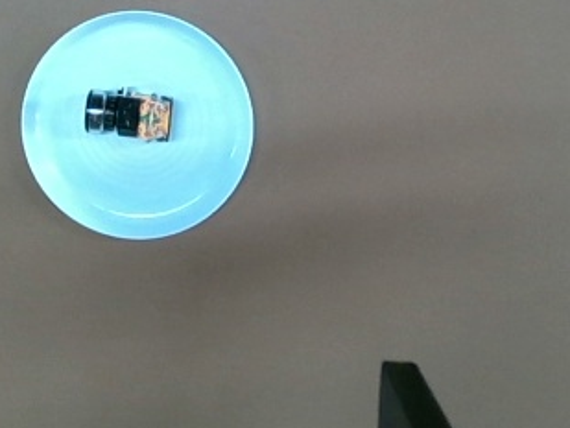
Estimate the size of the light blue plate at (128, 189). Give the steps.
True size ≈ 18.4 cm
Edges: (55, 43), (218, 206)
Size in the image = sqrt((218 - 55)^2 + (206 - 43)^2) = 231 px
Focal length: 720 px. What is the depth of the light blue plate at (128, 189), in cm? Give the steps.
Depth = focal length * true size / size in the image = 720 * 18.4 / 231 = 57.4 cm
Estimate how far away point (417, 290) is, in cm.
61.0
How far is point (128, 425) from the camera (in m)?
0.626
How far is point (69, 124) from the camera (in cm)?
57.9
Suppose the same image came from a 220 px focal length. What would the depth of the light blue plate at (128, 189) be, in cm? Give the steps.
Depth = focal length * true size / size in the image = 220 * 18.4 / 231 = 17.5 cm
